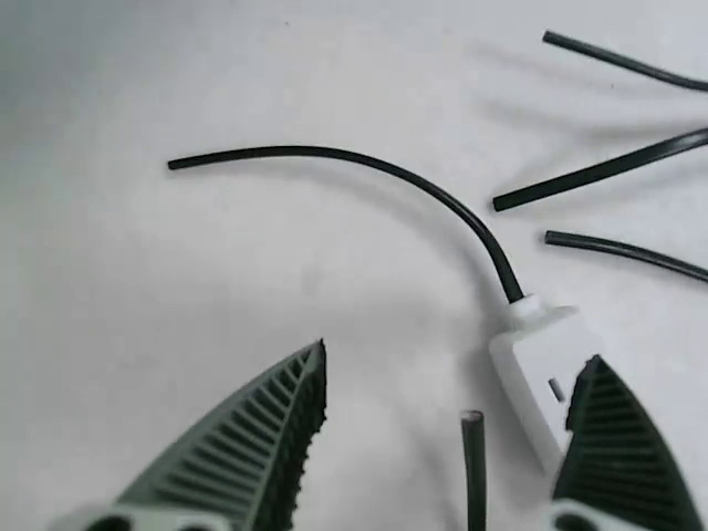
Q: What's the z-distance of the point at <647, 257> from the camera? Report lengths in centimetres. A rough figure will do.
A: approximately 16 centimetres
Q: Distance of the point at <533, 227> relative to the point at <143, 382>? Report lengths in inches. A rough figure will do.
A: approximately 5 inches
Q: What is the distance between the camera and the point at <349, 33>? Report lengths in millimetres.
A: approximately 163 millimetres
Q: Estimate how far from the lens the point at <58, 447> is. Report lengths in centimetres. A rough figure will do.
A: approximately 15 centimetres
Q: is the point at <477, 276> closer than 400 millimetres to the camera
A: yes
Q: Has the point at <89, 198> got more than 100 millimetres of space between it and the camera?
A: yes
